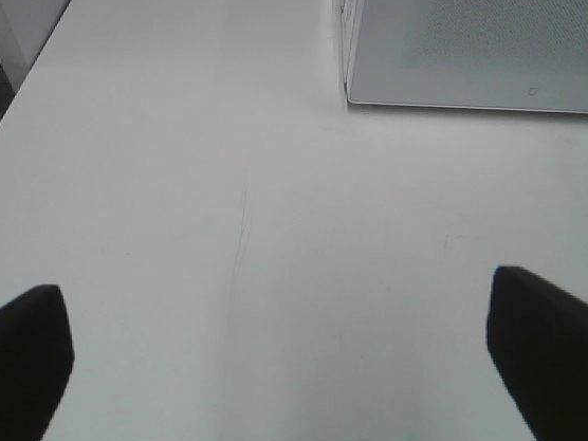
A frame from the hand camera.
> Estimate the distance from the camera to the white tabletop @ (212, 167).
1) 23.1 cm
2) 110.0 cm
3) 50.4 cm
3)
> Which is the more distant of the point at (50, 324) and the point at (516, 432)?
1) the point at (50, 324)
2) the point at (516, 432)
2)
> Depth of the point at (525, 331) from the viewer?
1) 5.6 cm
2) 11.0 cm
2)
